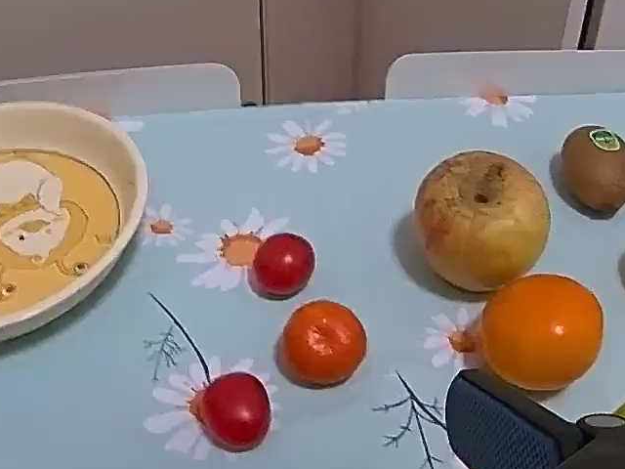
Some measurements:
Which piece, right or left, would the orange fruit at (543,323) land in if the picture were sliced top to bottom at a point between the orange fruit at (543,323) and the small round red fruit at (282,262)? Return JSON.
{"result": "right"}
Which side edge of the image is the orange fruit at (543,323) not nearer to than the small round red fruit at (282,262), right or left? Return JSON.
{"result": "left"}
